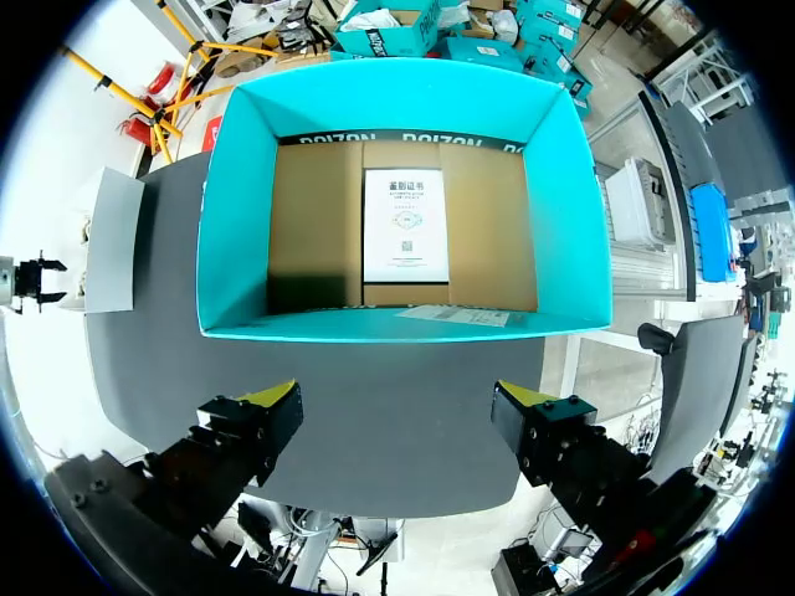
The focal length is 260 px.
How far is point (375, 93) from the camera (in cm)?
24.4
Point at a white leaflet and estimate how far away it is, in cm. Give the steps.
Location: (404, 224)
Edge pixels: (363, 226), (445, 226)
Size in the image = 445 - 363 = 82 px
Physical size ~ 11.2 cm
Depth = focal length * physical size / size in the image = 260 * 11.2 / 82 = 35.5 cm
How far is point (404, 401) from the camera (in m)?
0.351
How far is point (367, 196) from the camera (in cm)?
34.6
